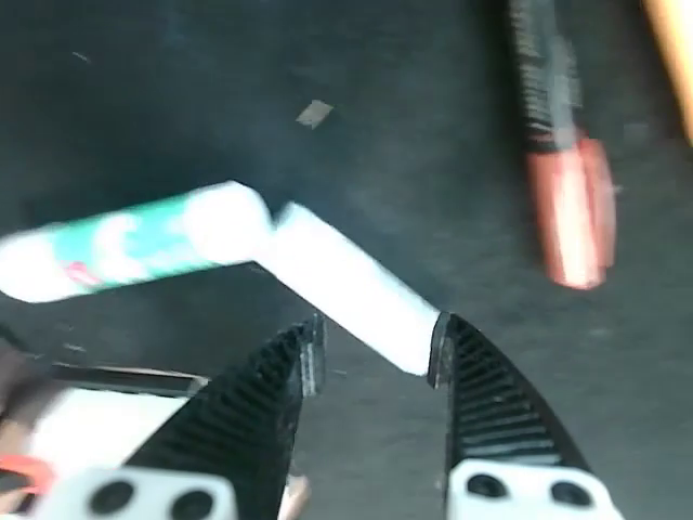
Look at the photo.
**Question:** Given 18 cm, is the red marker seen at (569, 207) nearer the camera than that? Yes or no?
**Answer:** yes

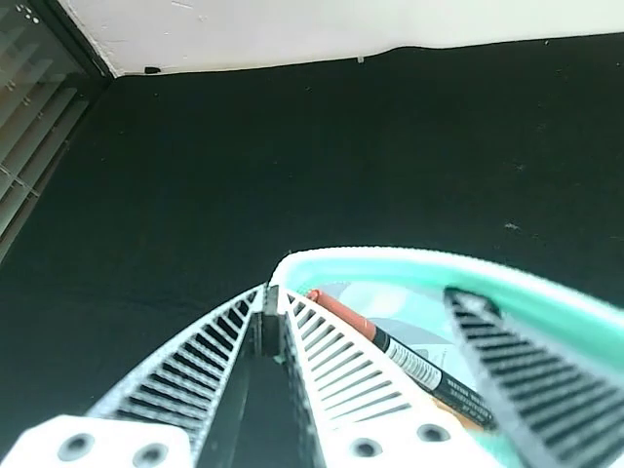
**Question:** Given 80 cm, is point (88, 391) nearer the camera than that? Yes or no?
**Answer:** yes

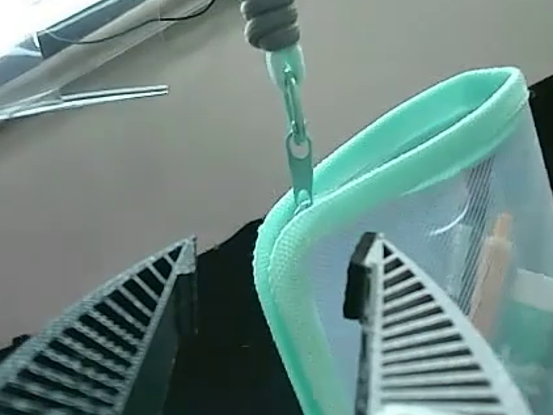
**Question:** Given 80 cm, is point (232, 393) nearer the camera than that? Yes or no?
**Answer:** yes

